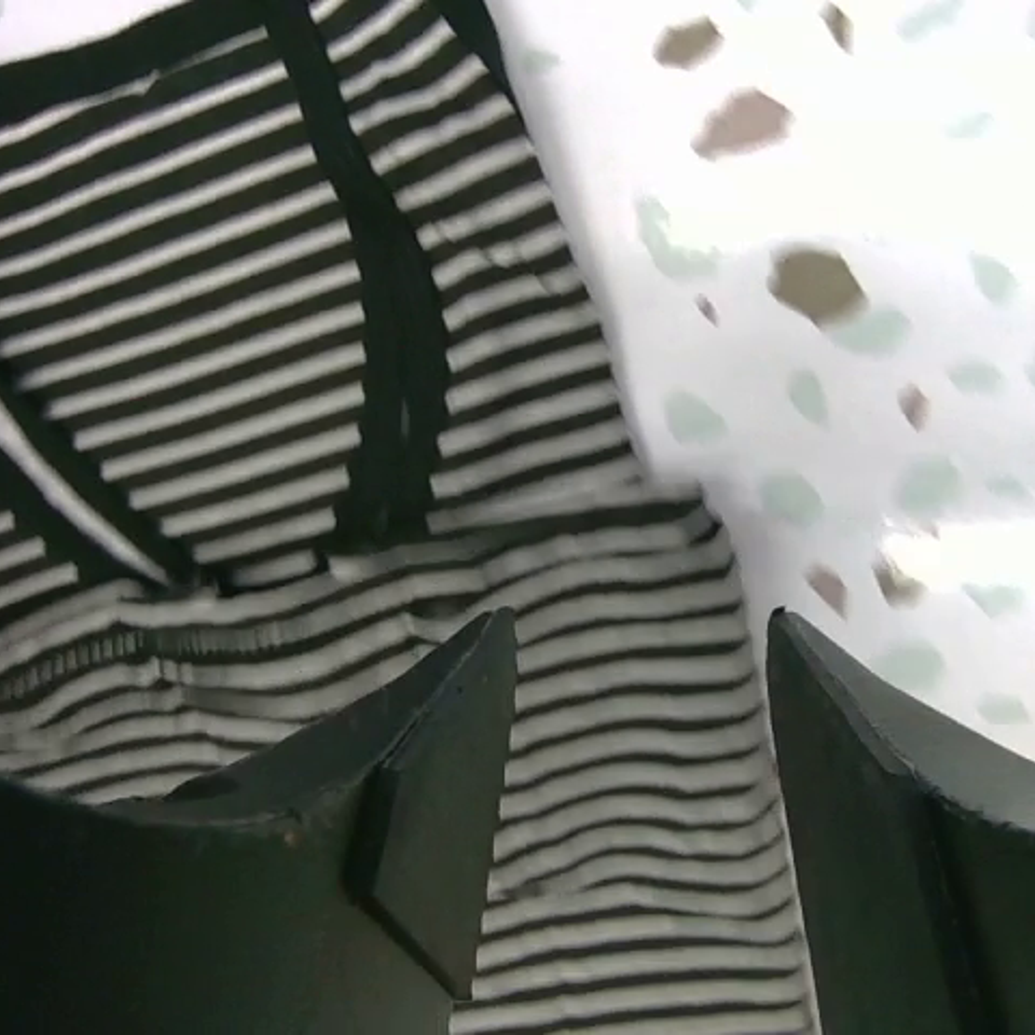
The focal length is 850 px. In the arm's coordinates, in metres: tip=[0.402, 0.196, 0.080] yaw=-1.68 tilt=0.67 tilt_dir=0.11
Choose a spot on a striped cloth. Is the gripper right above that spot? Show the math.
Striped cloth: pixel (249, 227)
Going straight down, the gripper lands at: (680, 554)
Gap right in the picture ~ -0.107 m
Gap up in the picture ~ 0.077 m
Picture right, in the arm's axes = (cos(yaw), sin(yaw)) = (cos(-1.68), sin(-1.68)) = (-0.109, -0.994)
Picture up, in the arm's axes = (-sin(yaw), cos(yaw)) = (0.994, -0.109)
Move = gap right * picture right + gap up * picture up = -0.107 * (-0.109, -0.994) + 0.077 * (0.994, -0.109) = (0.088, 0.098) m
Target = tip + move = (0.402, 0.196) + (0.088, 0.098) = (0.490, 0.294) m
Length of the move = sqrt(0.088**2 + 0.098**2) = 0.132 m
Lined up (within 0.02 m)? 0.132 >= 0.02, so no
